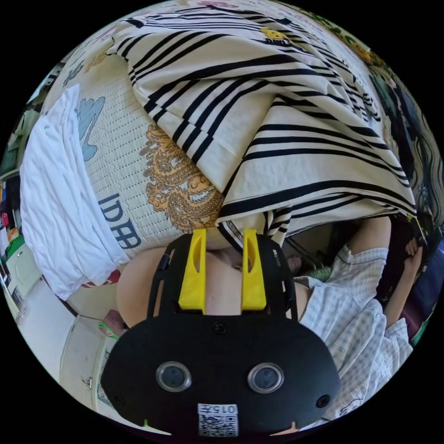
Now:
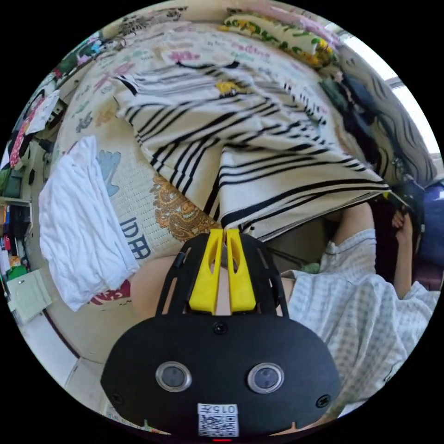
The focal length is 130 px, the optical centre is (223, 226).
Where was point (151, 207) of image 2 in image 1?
[141, 179]
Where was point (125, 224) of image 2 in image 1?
[104, 202]
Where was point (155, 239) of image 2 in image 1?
[146, 226]
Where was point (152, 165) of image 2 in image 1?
[147, 111]
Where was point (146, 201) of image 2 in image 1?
[134, 169]
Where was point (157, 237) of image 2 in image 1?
[150, 224]
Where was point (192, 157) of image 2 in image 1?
[217, 104]
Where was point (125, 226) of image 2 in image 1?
[105, 205]
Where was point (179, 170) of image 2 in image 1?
[191, 122]
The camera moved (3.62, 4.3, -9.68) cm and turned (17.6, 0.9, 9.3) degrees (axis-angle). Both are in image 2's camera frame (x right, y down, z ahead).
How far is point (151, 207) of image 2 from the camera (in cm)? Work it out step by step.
In image 1: (141, 179)
Lens distortion: too large to triangulate
Depth by eye ≈ 25.3 cm
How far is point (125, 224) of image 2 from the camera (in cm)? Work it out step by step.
In image 1: (104, 202)
Lens distortion: too large to triangulate
Depth by eye ≈ 23.9 cm
